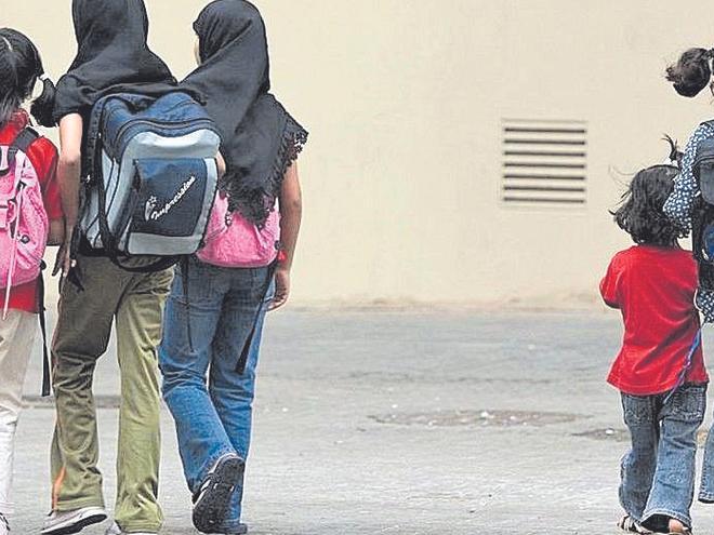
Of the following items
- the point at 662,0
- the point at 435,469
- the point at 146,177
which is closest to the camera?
the point at 146,177

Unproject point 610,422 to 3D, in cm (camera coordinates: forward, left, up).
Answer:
(2123, -141, -86)

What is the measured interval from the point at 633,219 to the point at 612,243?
17452 mm

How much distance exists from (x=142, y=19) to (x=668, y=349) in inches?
91.8

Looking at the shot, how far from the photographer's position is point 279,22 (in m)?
31.5

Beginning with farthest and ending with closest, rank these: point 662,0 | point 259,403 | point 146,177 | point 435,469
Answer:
1. point 662,0
2. point 259,403
3. point 435,469
4. point 146,177

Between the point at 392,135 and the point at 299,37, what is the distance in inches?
44.0

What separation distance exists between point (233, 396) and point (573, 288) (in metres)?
17.5

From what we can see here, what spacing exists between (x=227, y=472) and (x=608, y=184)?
1829cm

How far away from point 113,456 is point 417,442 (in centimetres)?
186

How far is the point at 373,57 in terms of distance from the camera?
103 feet

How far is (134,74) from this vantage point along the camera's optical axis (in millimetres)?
12972

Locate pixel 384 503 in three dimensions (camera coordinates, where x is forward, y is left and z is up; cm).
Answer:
(1576, -11, -97)

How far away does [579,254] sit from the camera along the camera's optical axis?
31.4 meters

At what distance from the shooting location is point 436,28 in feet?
102

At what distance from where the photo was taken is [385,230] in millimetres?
31718

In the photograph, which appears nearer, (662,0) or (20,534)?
(20,534)

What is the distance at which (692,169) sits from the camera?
12761 mm

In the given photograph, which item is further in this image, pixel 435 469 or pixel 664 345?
pixel 435 469

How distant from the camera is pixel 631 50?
31.1m

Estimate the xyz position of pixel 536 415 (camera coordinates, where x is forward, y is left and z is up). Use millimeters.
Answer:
(21793, -1022, -846)

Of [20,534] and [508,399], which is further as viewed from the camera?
[508,399]

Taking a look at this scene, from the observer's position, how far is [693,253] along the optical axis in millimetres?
12863
